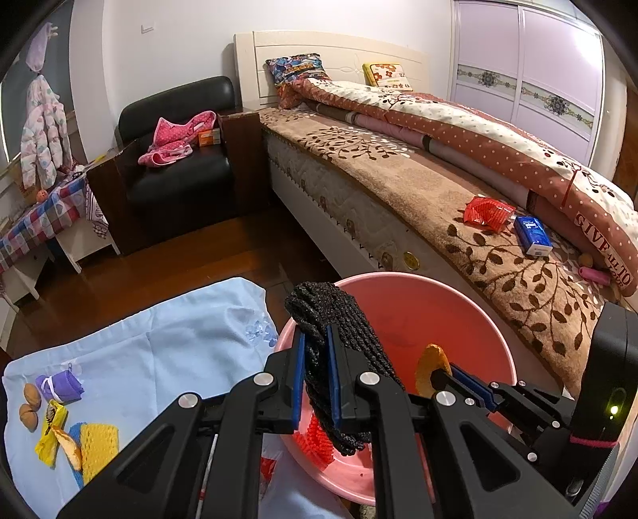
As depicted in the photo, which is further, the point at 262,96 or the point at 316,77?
the point at 262,96

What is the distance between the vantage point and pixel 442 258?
0.39 metres

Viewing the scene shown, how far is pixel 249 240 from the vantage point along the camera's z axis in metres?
1.14

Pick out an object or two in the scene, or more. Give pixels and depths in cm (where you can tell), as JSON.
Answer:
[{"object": "yellow wrapper", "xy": [50, 433]}, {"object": "bed", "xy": [399, 171], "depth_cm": 50.9}, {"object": "peel", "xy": [69, 446]}]

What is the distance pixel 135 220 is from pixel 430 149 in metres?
1.32

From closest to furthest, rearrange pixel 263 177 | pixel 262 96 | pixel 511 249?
pixel 511 249 → pixel 263 177 → pixel 262 96

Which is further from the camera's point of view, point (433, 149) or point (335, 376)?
point (433, 149)

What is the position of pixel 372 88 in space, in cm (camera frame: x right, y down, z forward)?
(37.0, -121.6, 128.3)

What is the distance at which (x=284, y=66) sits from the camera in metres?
1.19

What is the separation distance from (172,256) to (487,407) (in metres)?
1.28

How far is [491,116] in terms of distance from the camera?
116.3 cm

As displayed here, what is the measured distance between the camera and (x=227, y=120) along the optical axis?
0.92 m

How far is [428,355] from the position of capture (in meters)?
0.17

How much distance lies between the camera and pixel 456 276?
36.6 centimetres

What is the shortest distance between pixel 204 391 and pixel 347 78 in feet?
6.79

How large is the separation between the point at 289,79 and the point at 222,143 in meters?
0.64

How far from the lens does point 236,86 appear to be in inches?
50.38

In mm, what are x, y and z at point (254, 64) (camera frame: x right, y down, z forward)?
(-418, -1375, 1172)
